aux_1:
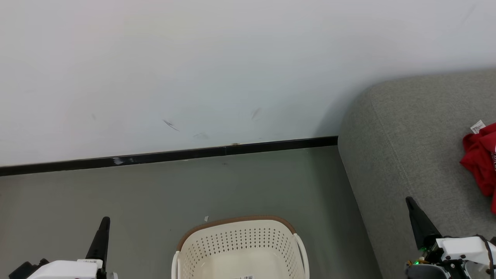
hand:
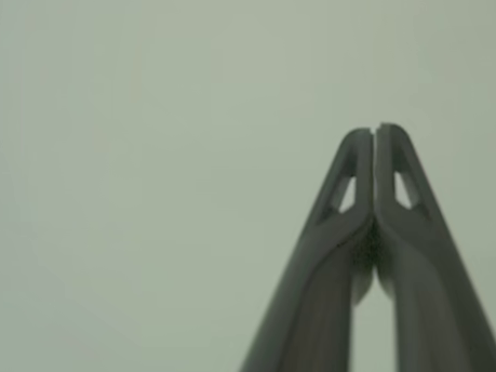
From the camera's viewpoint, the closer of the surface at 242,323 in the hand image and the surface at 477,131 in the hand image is the surface at 477,131 in the hand image.
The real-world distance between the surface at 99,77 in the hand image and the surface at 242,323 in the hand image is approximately 46.5 centimetres.
